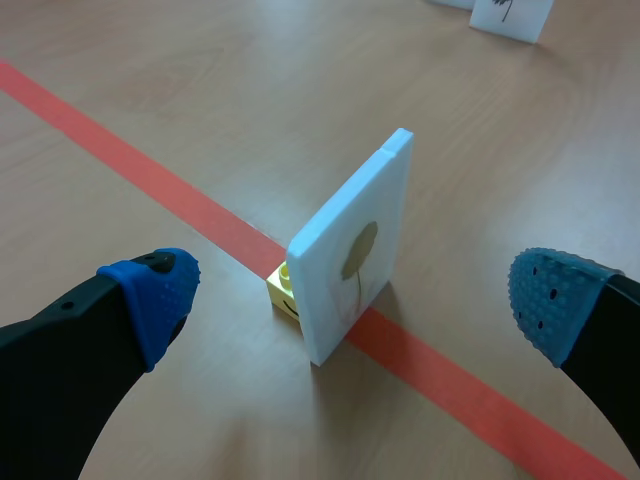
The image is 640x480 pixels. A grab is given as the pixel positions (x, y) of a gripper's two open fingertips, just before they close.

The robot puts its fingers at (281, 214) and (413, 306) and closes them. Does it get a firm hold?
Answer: Yes

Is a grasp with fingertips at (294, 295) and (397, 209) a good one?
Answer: No

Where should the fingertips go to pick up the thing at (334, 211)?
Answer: [[301, 190], [410, 316]]

